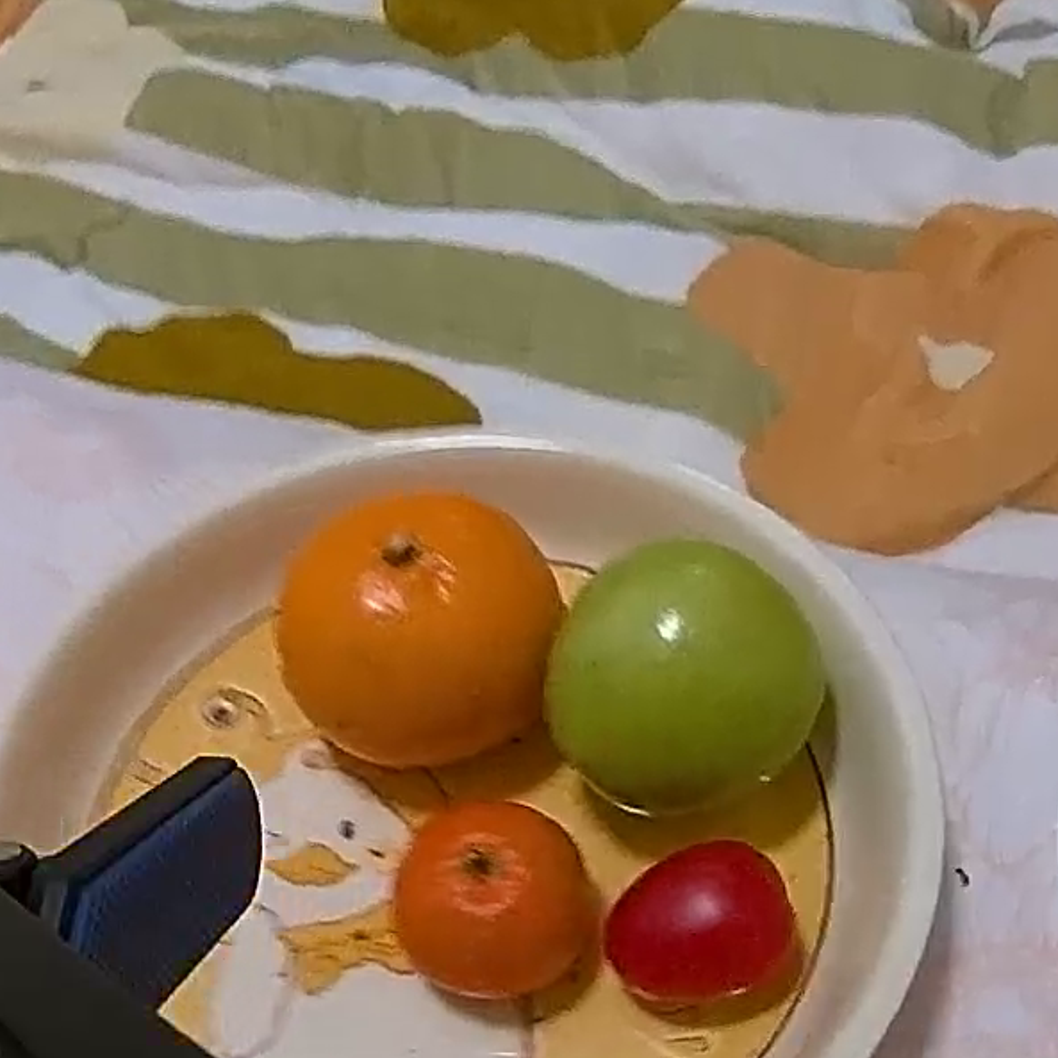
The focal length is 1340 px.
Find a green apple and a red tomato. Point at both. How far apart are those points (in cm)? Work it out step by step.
Green apple: at (686, 686), depth ~ 25.0 cm
Red tomato: at (705, 926), depth ~ 23.5 cm
Offset in the image plane ~ 4.3 cm
Depth offset = 25.0 - 23.5 = 1.5 cm
Distance = sqrt(offset in the image plane**2 + depth offset**2) = sqrt(4.3**2 + 1.5**2) = 4.6 cm
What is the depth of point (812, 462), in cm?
61.5
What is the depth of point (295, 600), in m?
0.277
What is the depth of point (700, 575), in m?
0.260
